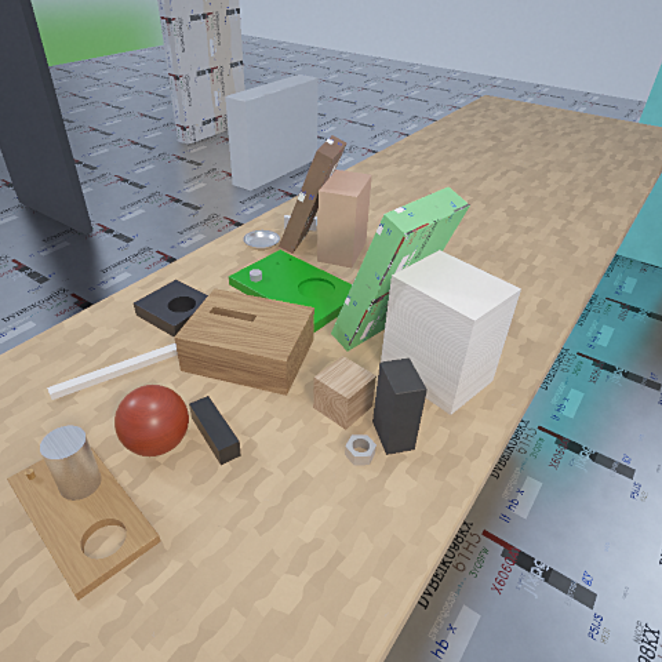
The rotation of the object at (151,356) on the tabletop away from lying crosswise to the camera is 34°.
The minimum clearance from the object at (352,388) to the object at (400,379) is 0.5 inches.
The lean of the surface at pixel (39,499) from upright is 90°.
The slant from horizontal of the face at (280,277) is 0°.
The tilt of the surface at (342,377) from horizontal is 0°.
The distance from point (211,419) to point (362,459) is 5.9 inches.
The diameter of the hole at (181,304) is 1.4 inches.
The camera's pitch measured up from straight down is 52°.
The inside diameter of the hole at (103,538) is 1.4 inches.
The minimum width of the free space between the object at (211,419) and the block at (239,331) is 1.7 inches.
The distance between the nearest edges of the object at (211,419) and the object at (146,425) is 0.3 inches.
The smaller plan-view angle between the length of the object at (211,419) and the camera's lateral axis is 56°.
